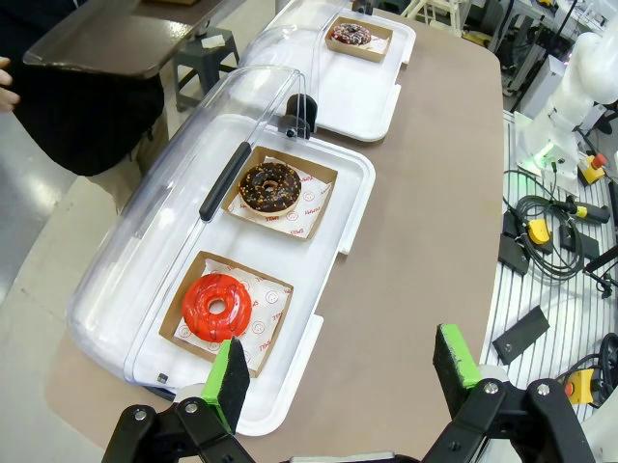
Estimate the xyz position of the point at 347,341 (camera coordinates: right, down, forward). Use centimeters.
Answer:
(6.4, 14.5, 47.7)

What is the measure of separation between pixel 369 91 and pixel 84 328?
2.240 ft

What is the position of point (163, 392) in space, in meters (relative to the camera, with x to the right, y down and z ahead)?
(-0.171, 0.190, 0.384)

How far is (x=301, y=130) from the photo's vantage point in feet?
1.857

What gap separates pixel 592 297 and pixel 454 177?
0.527 m

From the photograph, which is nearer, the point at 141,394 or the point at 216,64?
the point at 141,394

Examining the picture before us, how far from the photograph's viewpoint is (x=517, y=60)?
5.719ft

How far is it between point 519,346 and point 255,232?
1.860 feet

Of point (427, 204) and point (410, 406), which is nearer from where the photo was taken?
point (410, 406)

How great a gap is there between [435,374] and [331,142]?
44.6 cm

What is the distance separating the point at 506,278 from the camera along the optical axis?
0.677m

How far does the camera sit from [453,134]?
715 millimetres

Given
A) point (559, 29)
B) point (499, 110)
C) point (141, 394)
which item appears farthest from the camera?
point (559, 29)

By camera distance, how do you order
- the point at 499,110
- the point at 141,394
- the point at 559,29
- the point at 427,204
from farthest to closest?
the point at 559,29 → the point at 499,110 → the point at 427,204 → the point at 141,394

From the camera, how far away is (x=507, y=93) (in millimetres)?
1799

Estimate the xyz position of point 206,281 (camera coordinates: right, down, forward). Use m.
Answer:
(-0.126, 0.056, 0.448)

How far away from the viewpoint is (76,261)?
126.1 cm

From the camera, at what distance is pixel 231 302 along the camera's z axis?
440mm

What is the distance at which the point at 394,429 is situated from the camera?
426mm

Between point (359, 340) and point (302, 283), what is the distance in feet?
0.383

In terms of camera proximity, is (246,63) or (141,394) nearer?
(141,394)

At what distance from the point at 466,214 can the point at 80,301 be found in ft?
2.210

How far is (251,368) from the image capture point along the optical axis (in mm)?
422
